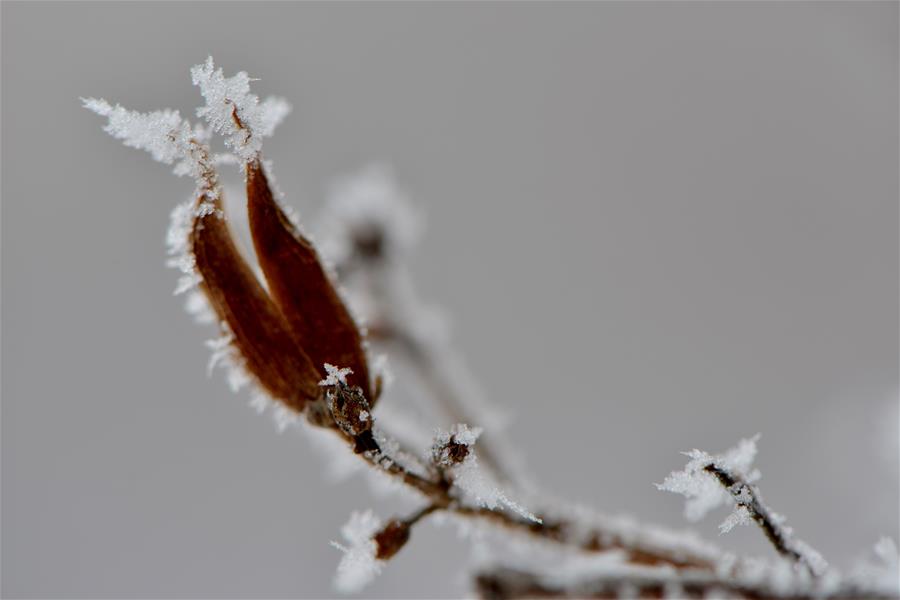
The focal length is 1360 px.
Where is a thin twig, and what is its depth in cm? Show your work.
Location: (515, 522)
Opposite edges: (335, 429), (713, 567)
Size in the image = √((713 − 335)² + (567 − 429)²) = 402 px
Physical size ≈ 1.9 cm
Distance = focal length × physical size ÷ size in the image = 1360 × 1.9 ÷ 402 = 6.4 cm
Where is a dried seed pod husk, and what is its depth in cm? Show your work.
Location: (303, 285)
Opposite edges: (247, 165), (371, 401)
Size in the image = √((371 − 247)² + (401 − 165)²) = 267 px
Physical size ≈ 1.2 cm
Distance = focal length × physical size ÷ size in the image = 1360 × 1.2 ÷ 267 = 6.1 cm
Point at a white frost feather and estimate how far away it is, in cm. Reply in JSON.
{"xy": [706, 482], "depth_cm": 6.0}
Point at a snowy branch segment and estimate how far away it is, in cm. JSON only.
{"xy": [737, 494], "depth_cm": 5.8}
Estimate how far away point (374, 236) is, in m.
0.093
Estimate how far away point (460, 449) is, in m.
0.060
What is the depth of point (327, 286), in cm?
6.3
